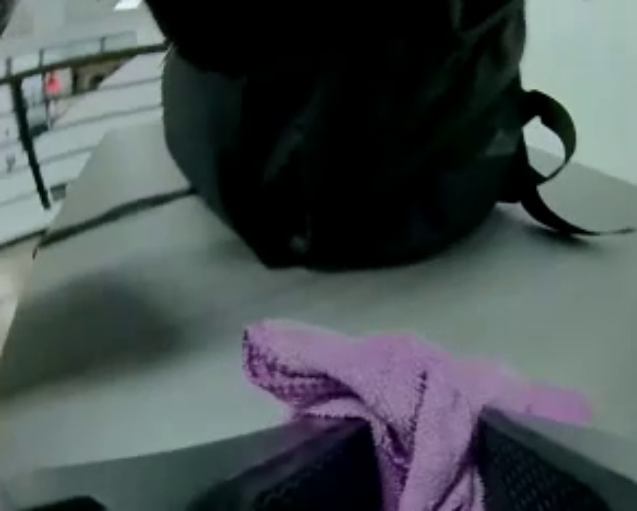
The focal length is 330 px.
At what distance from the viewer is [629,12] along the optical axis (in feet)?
0.998

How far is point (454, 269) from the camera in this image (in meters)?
0.237

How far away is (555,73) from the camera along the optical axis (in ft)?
1.544

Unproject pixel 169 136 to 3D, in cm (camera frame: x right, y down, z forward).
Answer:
(-17.0, -12.9, 36.4)

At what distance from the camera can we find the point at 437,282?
0.226 m

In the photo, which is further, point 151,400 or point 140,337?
point 140,337

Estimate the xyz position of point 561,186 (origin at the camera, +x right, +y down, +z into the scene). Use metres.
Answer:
(0.342, -0.102, 0.379)

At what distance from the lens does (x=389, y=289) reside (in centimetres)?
22.6

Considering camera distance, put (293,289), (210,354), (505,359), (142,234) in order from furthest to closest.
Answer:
(142,234) > (293,289) > (210,354) > (505,359)

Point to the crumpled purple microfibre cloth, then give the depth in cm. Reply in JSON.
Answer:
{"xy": [413, 442], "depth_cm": 8.1}

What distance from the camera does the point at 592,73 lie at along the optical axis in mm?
404

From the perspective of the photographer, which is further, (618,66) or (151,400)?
(618,66)

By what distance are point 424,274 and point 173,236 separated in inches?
9.18

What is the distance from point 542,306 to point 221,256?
25.1 centimetres

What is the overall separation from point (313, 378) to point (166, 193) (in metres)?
0.381

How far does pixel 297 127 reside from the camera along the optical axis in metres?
0.191

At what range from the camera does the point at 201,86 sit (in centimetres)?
24.1

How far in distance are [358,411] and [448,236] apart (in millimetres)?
197
